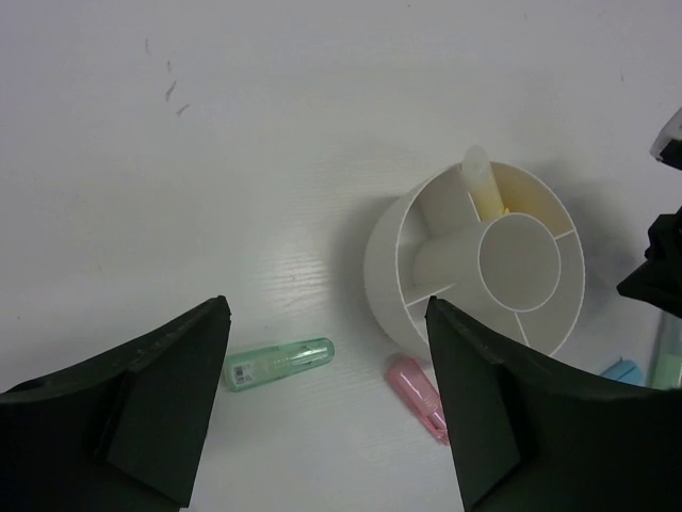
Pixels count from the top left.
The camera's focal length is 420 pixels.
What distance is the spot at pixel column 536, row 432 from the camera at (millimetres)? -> 67
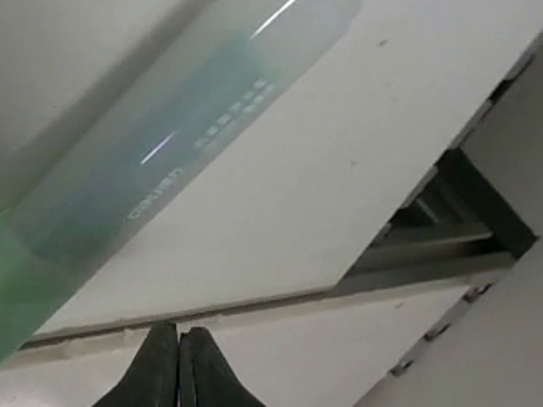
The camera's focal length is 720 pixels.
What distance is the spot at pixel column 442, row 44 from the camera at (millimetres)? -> 170
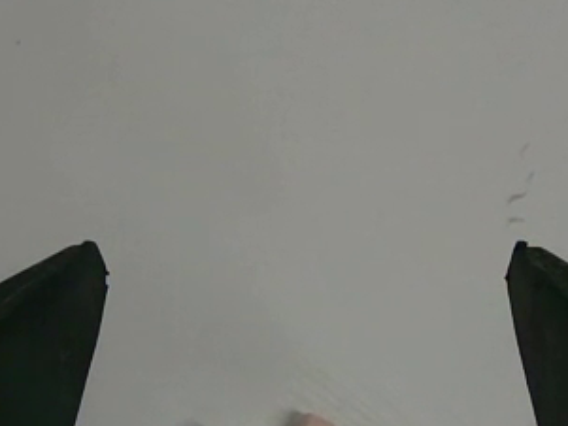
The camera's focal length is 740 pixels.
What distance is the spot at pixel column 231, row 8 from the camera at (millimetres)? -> 487
